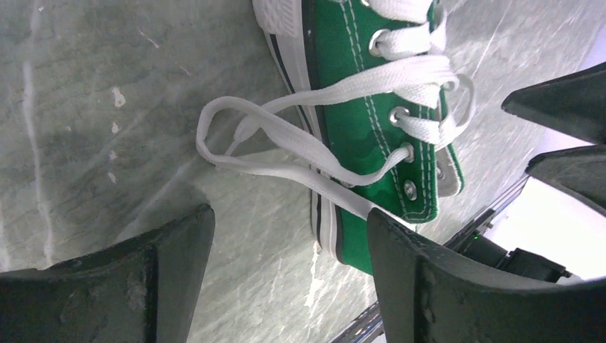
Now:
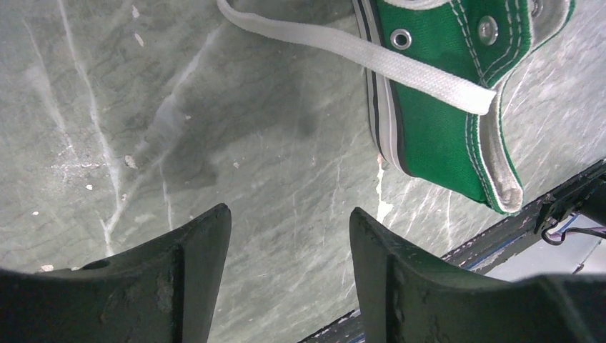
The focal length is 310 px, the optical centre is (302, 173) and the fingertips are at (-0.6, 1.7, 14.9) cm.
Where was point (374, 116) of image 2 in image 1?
[316, 215]
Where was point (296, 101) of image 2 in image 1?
[250, 210]
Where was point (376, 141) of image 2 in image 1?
[315, 233]
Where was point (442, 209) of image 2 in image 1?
[362, 276]
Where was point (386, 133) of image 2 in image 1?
[327, 232]
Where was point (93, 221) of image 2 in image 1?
out of view
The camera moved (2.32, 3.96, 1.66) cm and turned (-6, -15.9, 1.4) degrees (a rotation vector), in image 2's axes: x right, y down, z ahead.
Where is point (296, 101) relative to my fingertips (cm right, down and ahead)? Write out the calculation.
Same point in image 1: (250, 210)
Lens distortion: small
Without the rotation = (250, 210) rotated by (6, 15.9, -1.4) degrees = (337, 177)
Parallax in y = 177 - 101 = 76 px
Pixels from centre = 177 - 173 = 4 px
Depth = (focal length * move down - pixels from centre * move ahead) / parallax = (310 * 3.96 - 4 * 1.66) / 76 = (1227.6 - 6.64) / 76 = 1220.96 / 76 = 16.1 cm
Right of the camera = (x - centre x) * depth / focal length = (296 - 302) * 16.1 / 310 = -0.3 cm
Down from the camera = (y - centre y) * depth / focal length = (101 - 173) * 16.1 / 310 = -3.7 cm
Offset = (right, down, depth) - fingertips = (-0.3, -3.7, 16.1) - (-0.6, 1.7, 14.9) = (0.3, -5.4, 1.2) cm
Between the fingers? no
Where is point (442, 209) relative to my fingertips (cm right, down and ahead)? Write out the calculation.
Same point in image 1: (362, 276)
Lens distortion: small
Without the rotation = (362, 276) rotated by (6, 15.9, -1.4) degrees = (458, 246)
Parallax in y = 246 - 209 = 37 px
Pixels from centre = 246 - 173 = 73 px
Depth = (focal length * move down - pixels from centre * move ahead) / parallax = (310 * 3.96 - 73 * 1.66) / 37 = (1227.6 - 121.18) / 37 = 1106.42 / 37 = 29.9 cm
Right of the camera ~ 13.7 cm
Down from the camera ~ 3.5 cm
Offset = (right, down, depth) - fingertips = (13.7, 3.5, 29.9) - (-0.6, 1.7, 14.9) = (14.3, 1.8, 15.0) cm
Between the fingers? no
